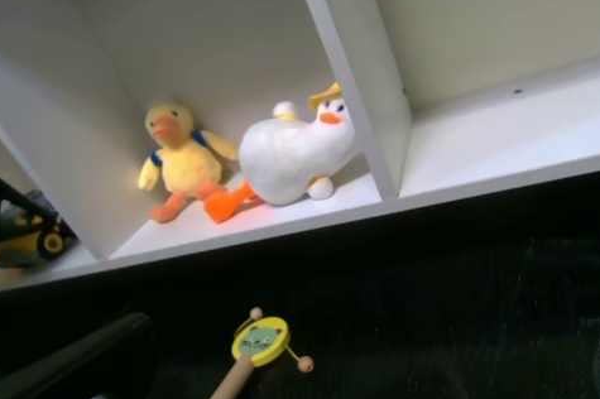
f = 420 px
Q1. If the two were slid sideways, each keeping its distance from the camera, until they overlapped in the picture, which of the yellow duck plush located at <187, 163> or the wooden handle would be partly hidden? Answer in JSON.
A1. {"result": "the yellow duck plush"}

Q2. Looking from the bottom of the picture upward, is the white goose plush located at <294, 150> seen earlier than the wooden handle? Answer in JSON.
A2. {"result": "no"}

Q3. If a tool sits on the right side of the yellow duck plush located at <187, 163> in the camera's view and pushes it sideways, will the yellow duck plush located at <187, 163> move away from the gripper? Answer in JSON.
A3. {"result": "yes"}

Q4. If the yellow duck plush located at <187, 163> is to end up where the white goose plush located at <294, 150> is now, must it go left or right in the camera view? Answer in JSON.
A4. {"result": "right"}

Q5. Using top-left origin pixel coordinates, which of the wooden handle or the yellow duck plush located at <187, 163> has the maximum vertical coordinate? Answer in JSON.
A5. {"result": "the wooden handle"}

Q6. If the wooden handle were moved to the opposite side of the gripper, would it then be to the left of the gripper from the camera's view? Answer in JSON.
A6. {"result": "no"}

